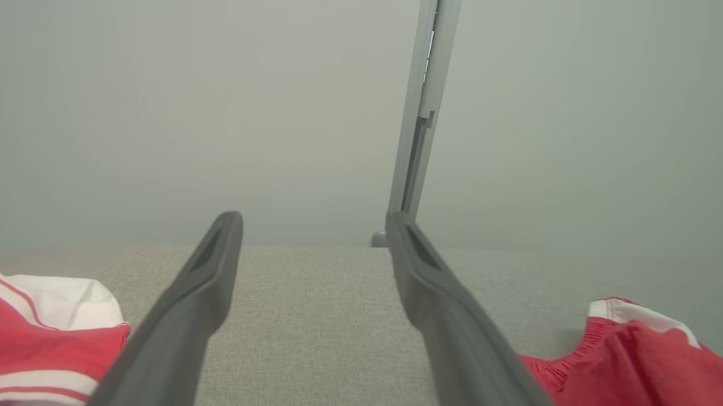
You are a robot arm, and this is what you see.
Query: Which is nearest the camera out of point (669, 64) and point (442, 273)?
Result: Point (442, 273) is closer.
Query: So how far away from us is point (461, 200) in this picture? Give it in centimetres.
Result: Maybe 81 centimeters.
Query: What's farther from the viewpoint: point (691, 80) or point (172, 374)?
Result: Point (691, 80).
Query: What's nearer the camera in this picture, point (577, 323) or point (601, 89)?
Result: Point (577, 323) is in front.
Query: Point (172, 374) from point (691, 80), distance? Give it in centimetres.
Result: Close to 107 centimeters.
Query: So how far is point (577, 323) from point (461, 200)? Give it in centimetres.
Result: Close to 46 centimeters.
